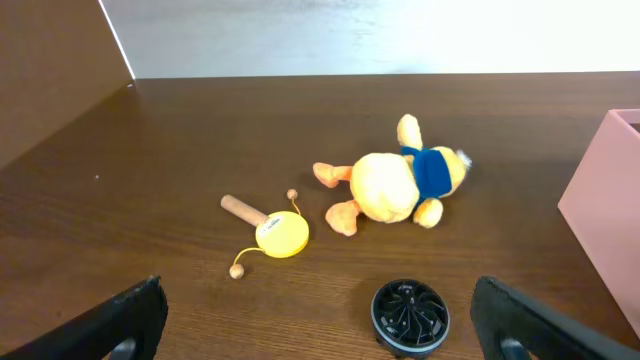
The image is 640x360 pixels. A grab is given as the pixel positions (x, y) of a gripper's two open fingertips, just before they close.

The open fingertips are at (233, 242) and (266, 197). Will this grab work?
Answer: Yes

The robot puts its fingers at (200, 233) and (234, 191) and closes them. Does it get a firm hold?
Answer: No

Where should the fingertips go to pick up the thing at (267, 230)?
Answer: [[240, 245], [317, 214]]

